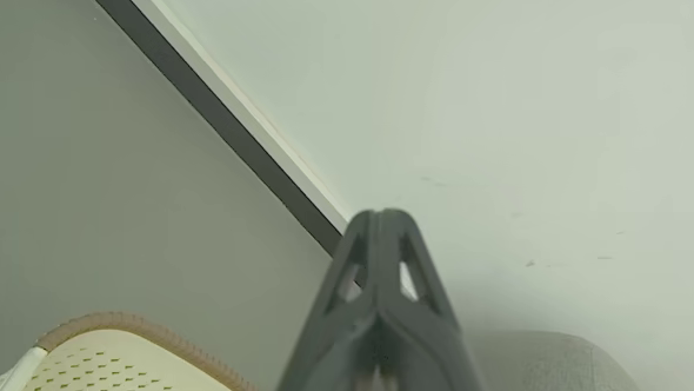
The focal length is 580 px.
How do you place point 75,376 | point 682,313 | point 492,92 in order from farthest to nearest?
point 682,313 > point 492,92 > point 75,376

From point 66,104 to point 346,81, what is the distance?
11.99 inches

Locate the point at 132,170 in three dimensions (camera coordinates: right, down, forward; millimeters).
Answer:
(-238, -28, 643)

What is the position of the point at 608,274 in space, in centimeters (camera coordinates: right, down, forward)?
(36.3, 10.9, 75.9)

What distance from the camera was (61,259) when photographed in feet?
1.777

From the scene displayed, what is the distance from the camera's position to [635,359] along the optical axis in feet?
2.754

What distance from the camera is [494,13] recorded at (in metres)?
0.590

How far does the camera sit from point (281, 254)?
2.563 feet

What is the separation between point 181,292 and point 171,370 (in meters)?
0.197

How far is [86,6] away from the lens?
67.1 cm

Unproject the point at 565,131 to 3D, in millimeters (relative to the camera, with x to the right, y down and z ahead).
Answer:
(257, -76, 651)

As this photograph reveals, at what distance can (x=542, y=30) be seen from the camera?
589 mm

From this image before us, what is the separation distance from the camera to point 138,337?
41.4 cm

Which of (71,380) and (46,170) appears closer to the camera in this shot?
(71,380)

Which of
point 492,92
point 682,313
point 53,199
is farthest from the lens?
point 682,313

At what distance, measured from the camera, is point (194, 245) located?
0.671 m

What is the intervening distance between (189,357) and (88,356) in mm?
73

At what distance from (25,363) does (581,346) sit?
59.9cm

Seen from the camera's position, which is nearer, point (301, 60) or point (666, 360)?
point (301, 60)

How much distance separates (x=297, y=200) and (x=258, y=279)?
0.405 feet

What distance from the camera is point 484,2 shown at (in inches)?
23.04

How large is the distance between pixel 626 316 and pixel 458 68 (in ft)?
1.491

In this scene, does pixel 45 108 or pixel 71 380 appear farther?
pixel 45 108
